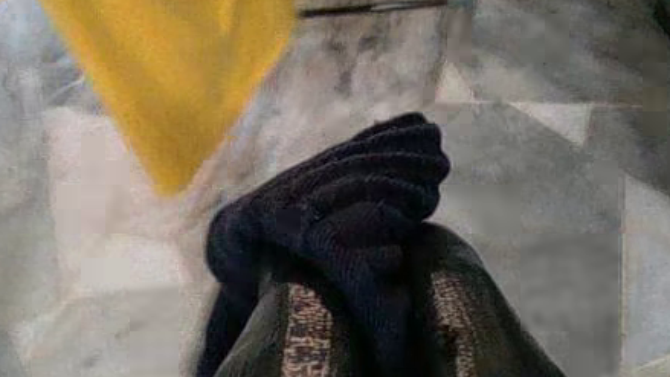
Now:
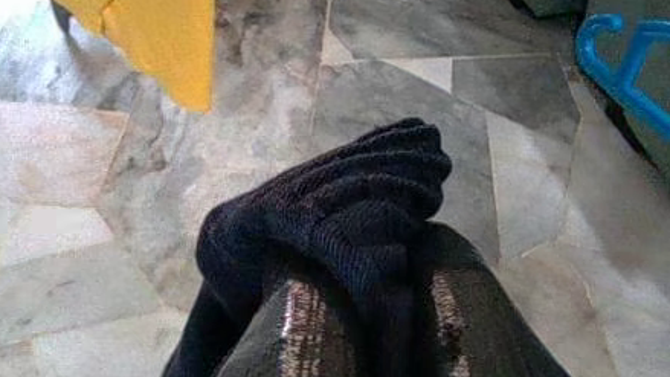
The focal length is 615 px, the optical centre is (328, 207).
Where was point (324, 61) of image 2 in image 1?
[440, 99]
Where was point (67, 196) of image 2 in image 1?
[151, 228]
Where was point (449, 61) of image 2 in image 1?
[587, 109]
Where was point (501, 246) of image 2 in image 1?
[624, 348]
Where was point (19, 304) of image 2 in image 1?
[87, 342]
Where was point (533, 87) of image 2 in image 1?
out of view
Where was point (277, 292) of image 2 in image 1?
on the gripper
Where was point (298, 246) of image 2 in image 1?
on the gripper
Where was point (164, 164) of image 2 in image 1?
hidden
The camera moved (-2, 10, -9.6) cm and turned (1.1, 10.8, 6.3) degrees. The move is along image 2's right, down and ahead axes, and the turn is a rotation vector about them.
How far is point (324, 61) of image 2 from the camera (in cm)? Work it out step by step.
Match in image 1: (440, 99)
Lens distortion: small
Without the rotation = (440, 99) rotated by (-1.1, -10.8, -6.3) degrees = (311, 107)
Shift in y = 107 - 61 = 46 px
Pixels from centre = 107 - 207 = -100 px
Depth = (focal length · move down - pixels from centre · move ahead) / shift = (615 · 10 - (-100) · (-9.6)) / 46 = (6150 - 960) / 46 = 5190 / 46 = 112.8 cm
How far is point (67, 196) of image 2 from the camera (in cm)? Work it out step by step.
Match in image 1: (151, 228)
Lens distortion: small
Without the rotation = (151, 228) rotated by (-1.1, -10.8, -6.3) degrees = (21, 269)
Shift in y = 269 - 196 = 73 px
Pixels from centre = 269 - 207 = 62 px
Depth = (focal length · move down - pixels from centre · move ahead) / shift = (615 · 10 - 62 · (-9.6)) / 73 = (6150 - (-595.2)) / 73 = 6745.2 / 73 = 92.4 cm
